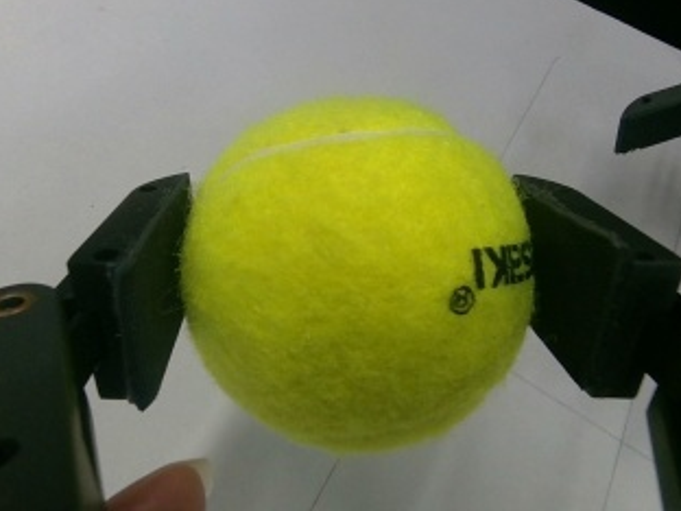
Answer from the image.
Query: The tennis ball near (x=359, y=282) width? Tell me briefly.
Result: Just about 6.5cm.
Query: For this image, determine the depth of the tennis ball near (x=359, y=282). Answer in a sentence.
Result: The tennis ball near (x=359, y=282) sits about 7.5cm away.
